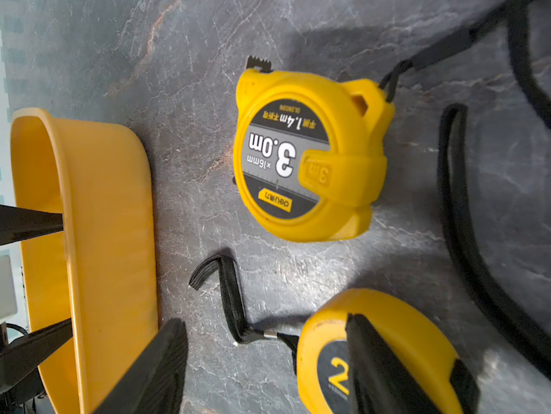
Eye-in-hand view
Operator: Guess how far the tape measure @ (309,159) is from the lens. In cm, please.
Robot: It's about 9.7 cm away.
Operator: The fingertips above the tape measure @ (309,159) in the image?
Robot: No.
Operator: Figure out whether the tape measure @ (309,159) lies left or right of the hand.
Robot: Confirmed: right.
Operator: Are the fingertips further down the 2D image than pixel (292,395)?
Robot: No.
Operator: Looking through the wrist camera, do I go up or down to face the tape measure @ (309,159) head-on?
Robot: Head up to aim at the tape measure @ (309,159).
